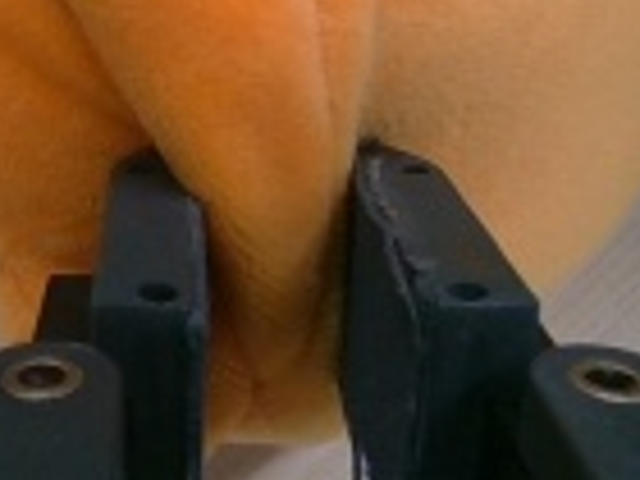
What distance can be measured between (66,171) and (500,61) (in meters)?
0.045

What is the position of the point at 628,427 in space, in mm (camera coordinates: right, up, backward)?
(20, -12, -70)

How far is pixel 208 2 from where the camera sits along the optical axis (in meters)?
0.082

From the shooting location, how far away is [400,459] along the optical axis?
82 mm

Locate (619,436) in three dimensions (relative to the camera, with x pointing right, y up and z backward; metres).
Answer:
(0.019, -0.013, -0.069)

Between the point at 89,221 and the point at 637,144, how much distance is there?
7.2cm

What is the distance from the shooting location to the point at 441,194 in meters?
0.094

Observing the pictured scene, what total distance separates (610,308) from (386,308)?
107mm

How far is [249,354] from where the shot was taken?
10.2 centimetres

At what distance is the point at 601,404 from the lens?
72mm

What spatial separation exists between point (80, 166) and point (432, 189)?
3.5 centimetres

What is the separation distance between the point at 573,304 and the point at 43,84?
0.373 ft

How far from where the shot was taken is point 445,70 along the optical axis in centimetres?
9.9

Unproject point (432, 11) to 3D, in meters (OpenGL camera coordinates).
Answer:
(0.011, 0.023, -0.098)

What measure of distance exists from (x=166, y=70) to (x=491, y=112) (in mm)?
36

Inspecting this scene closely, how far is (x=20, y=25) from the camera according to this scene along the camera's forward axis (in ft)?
0.295

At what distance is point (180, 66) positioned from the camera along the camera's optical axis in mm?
85

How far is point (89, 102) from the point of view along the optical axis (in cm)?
9.5
